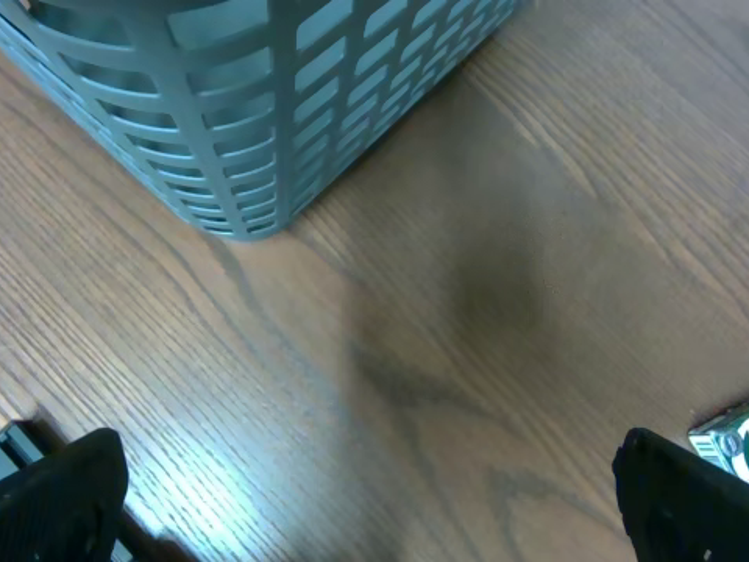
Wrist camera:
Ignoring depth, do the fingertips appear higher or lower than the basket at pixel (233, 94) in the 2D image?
lower

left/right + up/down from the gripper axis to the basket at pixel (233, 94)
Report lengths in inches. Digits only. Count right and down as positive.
(-1.7, -2.1)

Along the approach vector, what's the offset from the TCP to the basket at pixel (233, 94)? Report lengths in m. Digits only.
0.108

